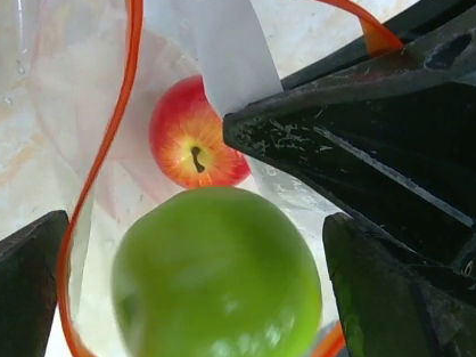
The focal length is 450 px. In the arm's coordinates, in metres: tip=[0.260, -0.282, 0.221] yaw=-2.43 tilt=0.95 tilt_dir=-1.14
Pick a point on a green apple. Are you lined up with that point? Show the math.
Green apple: at (215, 283)
Going straight down, the gripper lands at: (197, 224)
Gap right in the image ≈ -0.002 m
Gap up in the image ≈ -0.014 m
Image right, in the arm's axes = (cos(yaw), sin(yaw)) = (cos(-2.43), sin(-2.43)) = (-0.757, -0.653)
Image up, in the arm's axes = (-sin(yaw), cos(yaw)) = (0.653, -0.757)
Move = gap right × image right + gap up × image up = -0.002 × (-0.757, -0.653) + (-0.014) × (0.653, -0.757) = (-0.008, 0.012) m
New position = tip + move = (0.260, -0.282) + (-0.008, 0.012) = (0.252, -0.270) m
Length of the move = √((-0.008)² + 0.012²) = 0.014 m
Lined up (within 0.02 m)? 0.014 < 0.02, so yes
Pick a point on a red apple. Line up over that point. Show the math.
Red apple: at (190, 152)
Going straight down, the gripper lands at: (197, 224)
Gap right in the image ≈ 0.045 m
Gap up in the image ≈ 0.034 m
Image right, in the arm's axes = (cos(yaw), sin(yaw)) = (cos(-2.43), sin(-2.43)) = (-0.757, -0.653)
Image up, in the arm's axes = (-sin(yaw), cos(yaw)) = (0.653, -0.757)
Move = gap right × image right + gap up × image up = 0.045 × (-0.757, -0.653) + 0.034 × (0.653, -0.757) = (-0.012, -0.055) m
New position = tip + move = (0.260, -0.282) + (-0.012, -0.055) = (0.248, -0.337) m
Length of the move = √((-0.012)² + (-0.055)²) = 0.056 m
Lined up before moving (within 0.02 m)? 0.056 ≥ 0.02, so no
